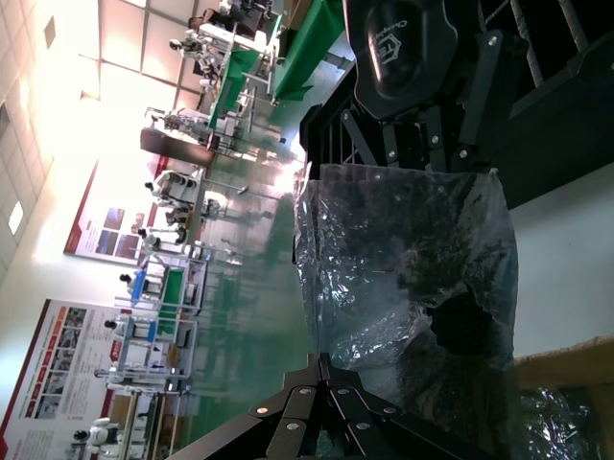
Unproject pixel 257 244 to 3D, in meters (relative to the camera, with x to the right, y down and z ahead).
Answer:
(-0.532, 0.188, 4.284)

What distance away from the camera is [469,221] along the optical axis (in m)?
0.200

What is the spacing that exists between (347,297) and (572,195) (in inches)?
14.19

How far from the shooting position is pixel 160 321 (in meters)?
6.257

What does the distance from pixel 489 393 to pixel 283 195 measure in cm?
370.6

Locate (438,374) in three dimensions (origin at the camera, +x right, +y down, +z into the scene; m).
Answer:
(0.069, 0.075, 0.191)

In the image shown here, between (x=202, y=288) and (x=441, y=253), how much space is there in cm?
671.4

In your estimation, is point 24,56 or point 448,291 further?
point 24,56

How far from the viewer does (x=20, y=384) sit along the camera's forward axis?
6.080m

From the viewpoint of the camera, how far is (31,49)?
569.1cm

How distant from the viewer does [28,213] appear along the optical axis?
6848mm

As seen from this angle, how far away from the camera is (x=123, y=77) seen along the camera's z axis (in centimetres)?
779.0

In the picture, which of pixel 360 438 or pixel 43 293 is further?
pixel 43 293

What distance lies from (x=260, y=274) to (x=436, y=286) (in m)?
3.829

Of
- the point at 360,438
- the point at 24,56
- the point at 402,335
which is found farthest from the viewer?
the point at 24,56

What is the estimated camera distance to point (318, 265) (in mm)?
195

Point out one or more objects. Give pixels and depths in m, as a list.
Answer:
- bag (403,260): 0.197 m

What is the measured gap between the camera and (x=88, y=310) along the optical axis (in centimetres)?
684.5
